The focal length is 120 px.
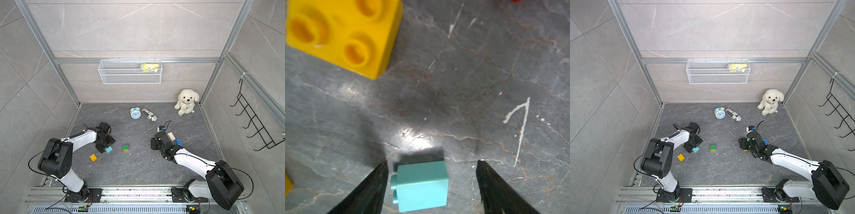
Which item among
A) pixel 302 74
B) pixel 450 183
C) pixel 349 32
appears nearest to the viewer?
pixel 349 32

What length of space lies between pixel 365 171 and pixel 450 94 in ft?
0.285

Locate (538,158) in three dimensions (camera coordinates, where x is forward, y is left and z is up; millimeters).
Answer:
(117, -111, -48)

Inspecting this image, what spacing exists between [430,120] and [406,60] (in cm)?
4.1

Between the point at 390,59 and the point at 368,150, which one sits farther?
the point at 368,150

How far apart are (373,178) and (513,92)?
0.357 ft

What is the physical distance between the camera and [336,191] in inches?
4.09

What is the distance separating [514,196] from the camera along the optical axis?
2.38 inches

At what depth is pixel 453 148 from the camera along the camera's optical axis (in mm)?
99

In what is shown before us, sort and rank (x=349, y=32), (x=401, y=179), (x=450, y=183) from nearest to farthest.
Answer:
(x=349, y=32), (x=401, y=179), (x=450, y=183)

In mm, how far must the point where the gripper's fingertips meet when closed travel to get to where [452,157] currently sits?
19

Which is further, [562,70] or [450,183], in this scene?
[450,183]

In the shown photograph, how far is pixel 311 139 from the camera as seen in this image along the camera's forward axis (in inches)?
3.25

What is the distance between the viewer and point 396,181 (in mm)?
86

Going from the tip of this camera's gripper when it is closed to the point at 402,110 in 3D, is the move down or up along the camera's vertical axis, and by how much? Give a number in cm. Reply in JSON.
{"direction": "up", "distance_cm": 4.5}

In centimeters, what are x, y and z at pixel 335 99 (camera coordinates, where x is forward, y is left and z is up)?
(7.3, 5.4, 0.4)

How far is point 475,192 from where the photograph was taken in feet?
0.416

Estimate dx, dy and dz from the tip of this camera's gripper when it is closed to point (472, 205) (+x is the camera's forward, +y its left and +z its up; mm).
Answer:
(39, -47, -56)

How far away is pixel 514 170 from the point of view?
119mm

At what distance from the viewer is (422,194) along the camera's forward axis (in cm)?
9.1

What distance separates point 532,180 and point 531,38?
0.463 ft

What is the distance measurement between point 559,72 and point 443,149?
10.0cm

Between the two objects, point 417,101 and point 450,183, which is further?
point 450,183

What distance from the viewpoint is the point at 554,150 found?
4.52 inches

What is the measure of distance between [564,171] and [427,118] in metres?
0.174

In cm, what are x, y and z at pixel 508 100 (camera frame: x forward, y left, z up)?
(8.6, -6.0, 0.5)

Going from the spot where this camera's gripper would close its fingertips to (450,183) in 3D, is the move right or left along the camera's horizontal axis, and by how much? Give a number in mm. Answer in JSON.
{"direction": "right", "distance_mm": 18}
